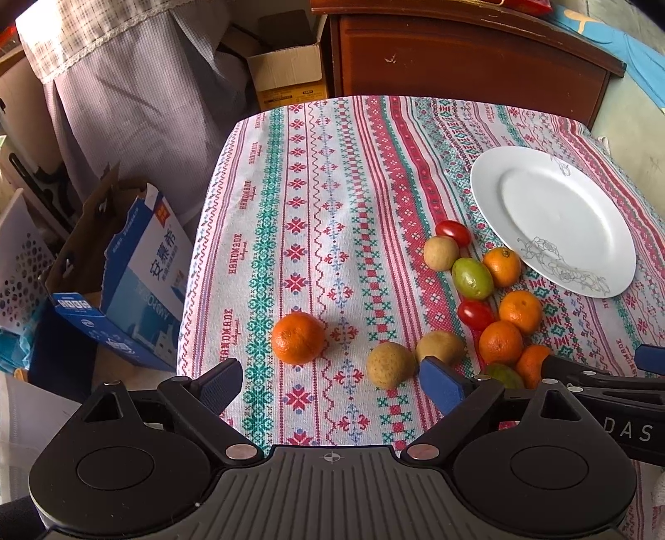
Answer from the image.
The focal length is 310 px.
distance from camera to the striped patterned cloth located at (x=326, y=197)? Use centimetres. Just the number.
27.3

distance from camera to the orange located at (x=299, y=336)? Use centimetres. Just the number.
17.7

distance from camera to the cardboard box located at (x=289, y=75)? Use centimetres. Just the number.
43.4

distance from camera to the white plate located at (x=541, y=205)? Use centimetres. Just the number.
25.6

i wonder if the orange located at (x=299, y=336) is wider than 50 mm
no

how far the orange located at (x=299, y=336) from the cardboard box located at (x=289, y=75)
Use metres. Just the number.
0.468

